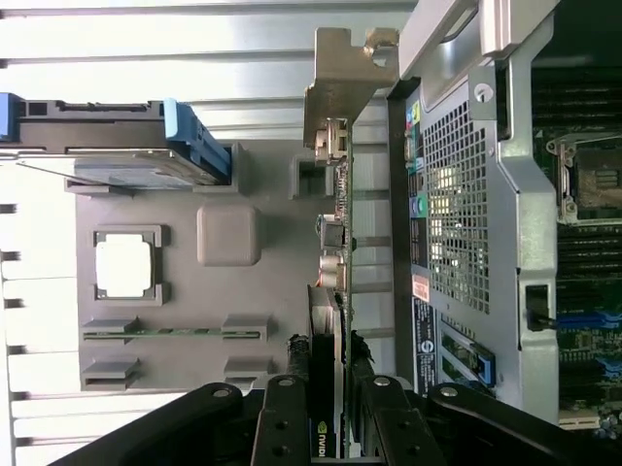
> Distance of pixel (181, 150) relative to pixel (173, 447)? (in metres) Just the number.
0.132
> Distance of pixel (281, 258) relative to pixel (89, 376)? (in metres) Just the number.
0.174
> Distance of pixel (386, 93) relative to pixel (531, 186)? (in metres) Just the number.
0.191
